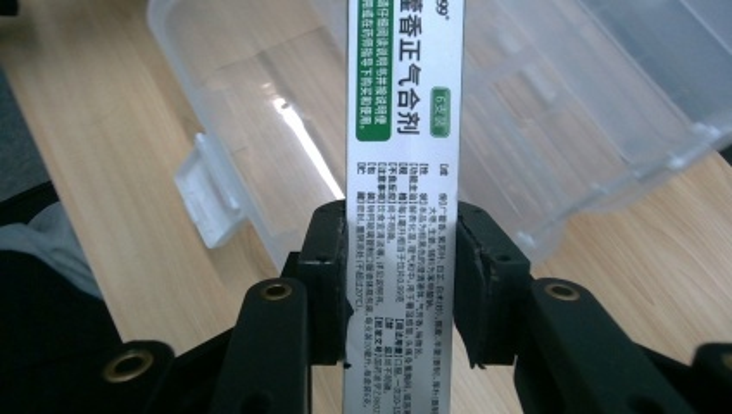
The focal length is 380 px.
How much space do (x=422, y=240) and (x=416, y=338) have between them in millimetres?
25

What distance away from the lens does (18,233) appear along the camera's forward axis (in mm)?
395

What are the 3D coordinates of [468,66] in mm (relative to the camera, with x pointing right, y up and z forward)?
(114, 155, 414)

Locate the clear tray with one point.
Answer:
(555, 104)

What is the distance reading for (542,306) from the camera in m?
0.065

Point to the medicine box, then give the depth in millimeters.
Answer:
(401, 173), 91 millimeters

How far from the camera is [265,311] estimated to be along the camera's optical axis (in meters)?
0.065

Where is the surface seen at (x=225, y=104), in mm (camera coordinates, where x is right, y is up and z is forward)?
(-140, 102, 374)

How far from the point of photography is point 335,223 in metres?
0.090

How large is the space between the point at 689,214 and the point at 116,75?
60.1 cm

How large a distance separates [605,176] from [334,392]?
0.340 m

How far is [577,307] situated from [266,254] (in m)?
0.298

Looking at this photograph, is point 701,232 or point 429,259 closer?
point 429,259

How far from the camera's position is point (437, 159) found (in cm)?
9.1

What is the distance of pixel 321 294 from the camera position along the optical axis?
7.5cm

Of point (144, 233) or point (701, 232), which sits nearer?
point (144, 233)

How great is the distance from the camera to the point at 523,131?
39.6 centimetres

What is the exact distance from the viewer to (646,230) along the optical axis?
1.224ft
